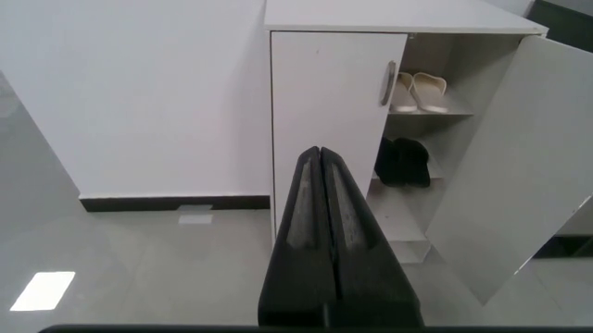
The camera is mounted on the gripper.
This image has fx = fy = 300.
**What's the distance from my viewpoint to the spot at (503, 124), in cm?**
59.9

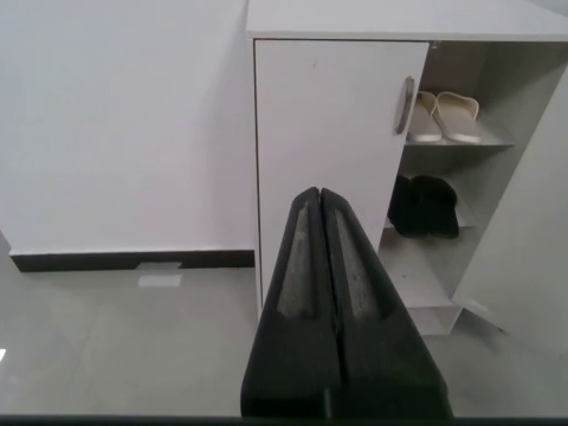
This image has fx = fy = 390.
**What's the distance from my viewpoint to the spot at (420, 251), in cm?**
97.0

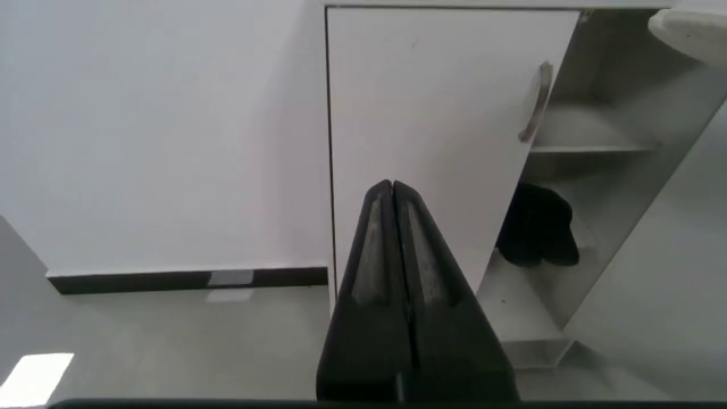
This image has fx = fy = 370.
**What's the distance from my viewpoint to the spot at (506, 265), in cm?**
80.9

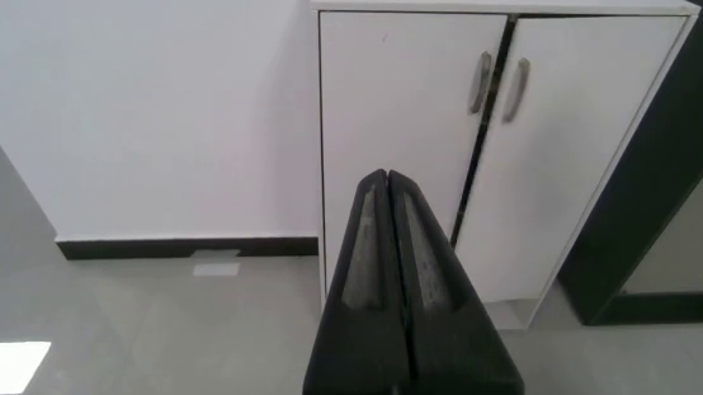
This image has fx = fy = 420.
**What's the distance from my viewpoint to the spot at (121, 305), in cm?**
93.5

